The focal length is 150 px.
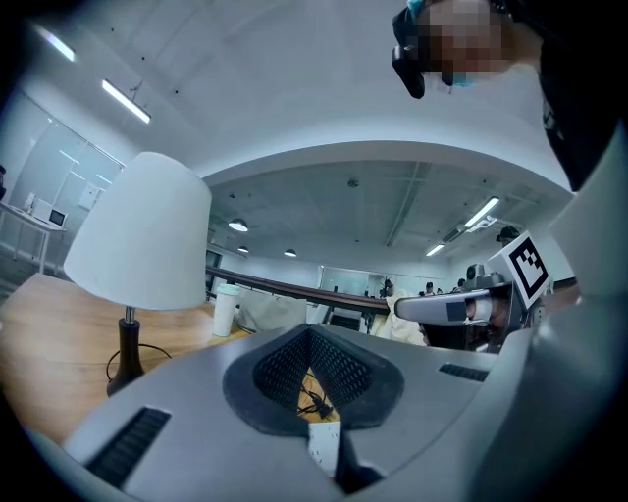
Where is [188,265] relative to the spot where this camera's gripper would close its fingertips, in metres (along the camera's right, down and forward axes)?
(-0.156, -0.037, 0.039)

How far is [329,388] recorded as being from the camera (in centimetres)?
7.4

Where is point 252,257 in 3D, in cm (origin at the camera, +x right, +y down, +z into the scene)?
(-233.2, 24.0, 569.2)

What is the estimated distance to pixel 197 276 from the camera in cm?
16.9

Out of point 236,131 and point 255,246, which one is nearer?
point 236,131

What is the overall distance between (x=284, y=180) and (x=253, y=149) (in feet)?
5.842

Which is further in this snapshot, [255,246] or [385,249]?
[255,246]

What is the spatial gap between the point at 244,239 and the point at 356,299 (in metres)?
5.870

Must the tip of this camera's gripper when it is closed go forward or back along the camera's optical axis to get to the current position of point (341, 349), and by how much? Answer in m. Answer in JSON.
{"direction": "back", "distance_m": 0.040}

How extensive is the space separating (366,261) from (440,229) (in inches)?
102.62

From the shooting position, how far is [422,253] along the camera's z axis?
4.679 metres

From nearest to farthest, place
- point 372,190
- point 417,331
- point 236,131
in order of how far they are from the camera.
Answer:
point 417,331
point 236,131
point 372,190

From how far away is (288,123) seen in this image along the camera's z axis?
1423 mm

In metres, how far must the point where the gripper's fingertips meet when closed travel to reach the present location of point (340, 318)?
5.837

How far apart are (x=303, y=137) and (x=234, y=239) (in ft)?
18.002

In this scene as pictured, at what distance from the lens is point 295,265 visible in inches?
215.37

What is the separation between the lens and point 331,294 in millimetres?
785

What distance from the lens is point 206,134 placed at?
2157 mm

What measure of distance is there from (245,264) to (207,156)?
4.366 m

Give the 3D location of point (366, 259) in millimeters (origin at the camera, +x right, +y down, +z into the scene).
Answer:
(1995, 287, 5128)

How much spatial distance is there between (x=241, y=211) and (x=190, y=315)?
475.2 centimetres

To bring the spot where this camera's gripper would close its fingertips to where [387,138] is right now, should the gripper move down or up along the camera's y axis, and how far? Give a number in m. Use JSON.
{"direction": "up", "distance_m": 0.940}

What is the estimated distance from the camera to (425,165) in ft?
6.507

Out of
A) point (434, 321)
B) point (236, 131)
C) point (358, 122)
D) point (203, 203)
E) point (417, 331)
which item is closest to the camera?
point (434, 321)

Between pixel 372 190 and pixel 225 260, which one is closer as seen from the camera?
pixel 372 190

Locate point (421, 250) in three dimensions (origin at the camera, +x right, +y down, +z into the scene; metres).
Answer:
(4.064, -0.032, 4.716)

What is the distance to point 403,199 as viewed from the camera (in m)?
2.938
